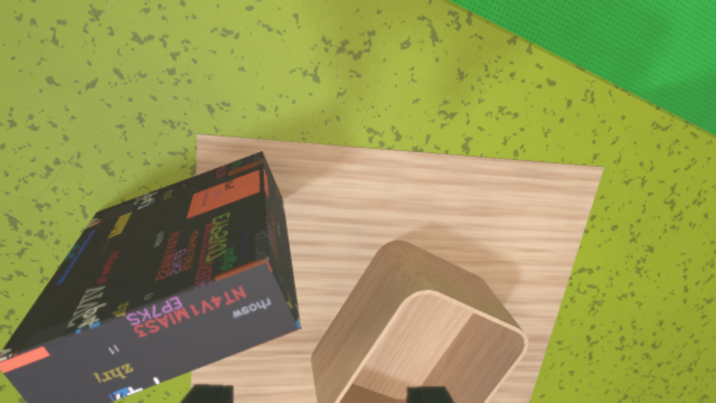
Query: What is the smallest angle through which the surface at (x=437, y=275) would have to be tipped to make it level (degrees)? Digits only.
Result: 90
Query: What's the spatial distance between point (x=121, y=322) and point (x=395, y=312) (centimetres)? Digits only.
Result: 14.8
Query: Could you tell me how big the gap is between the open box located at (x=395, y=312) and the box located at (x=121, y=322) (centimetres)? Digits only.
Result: 7.1
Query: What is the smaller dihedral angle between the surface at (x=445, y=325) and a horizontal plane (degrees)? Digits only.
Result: 0
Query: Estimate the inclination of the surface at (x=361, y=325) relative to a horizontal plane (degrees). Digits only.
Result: 90
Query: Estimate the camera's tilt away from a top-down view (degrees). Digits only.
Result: 25
